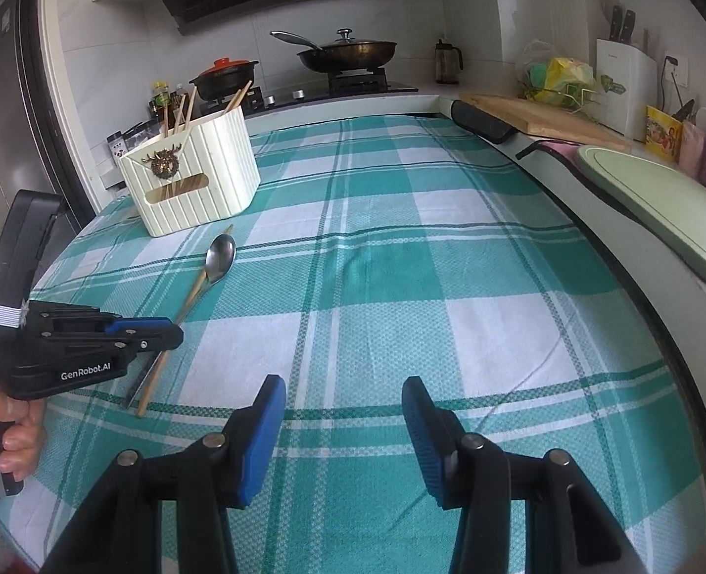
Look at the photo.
What's the z-distance of the tablecloth located at (396, 266) from the camera, in metres? approx. 0.238 metres
Find the real distance, not the image one, between the pan located at (349, 52) and the tablecloth located at (396, 266). In metres, please. approx. 0.803 metres
What's the spatial distance between the wooden cutting board located at (541, 117) and the stove located at (349, 84), in metres? approx. 0.656 metres
What's the camera's distance to the pan located at (349, 52), in metres? approx. 0.687 metres
What is the distance between the camera and the spot at (510, 248), in metres? approx. 0.240 metres
Depth reading at the spot at (169, 317), in metres? approx. 0.228 metres
How far does the stove located at (349, 84) lie from the point of view of this shot, in metres? approx. 0.797 metres
